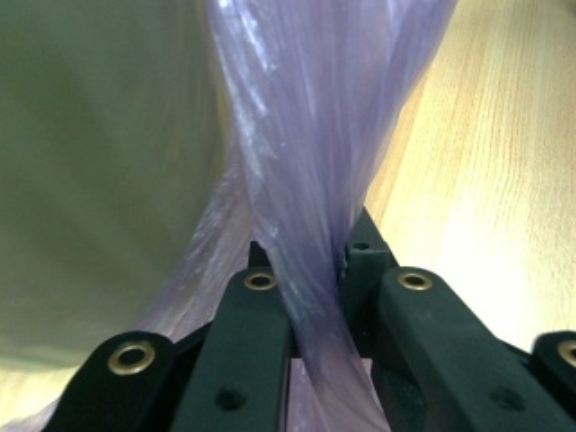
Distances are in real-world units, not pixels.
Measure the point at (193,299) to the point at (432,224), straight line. Looks like 11.2 cm.
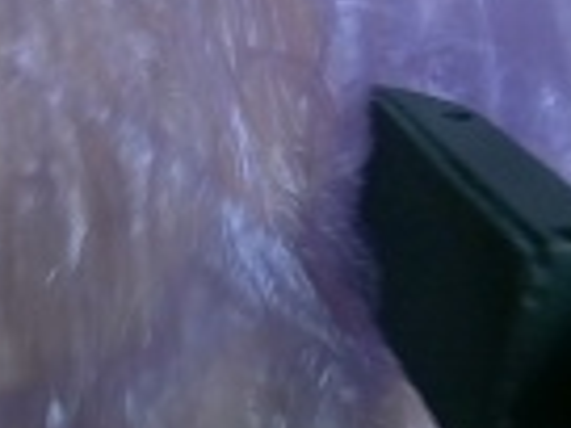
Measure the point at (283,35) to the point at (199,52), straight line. Looks like 1.0 cm.
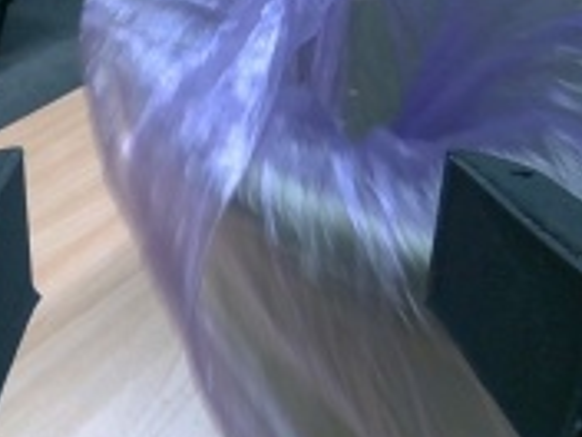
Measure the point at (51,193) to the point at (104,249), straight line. Looks like 7.2 cm.
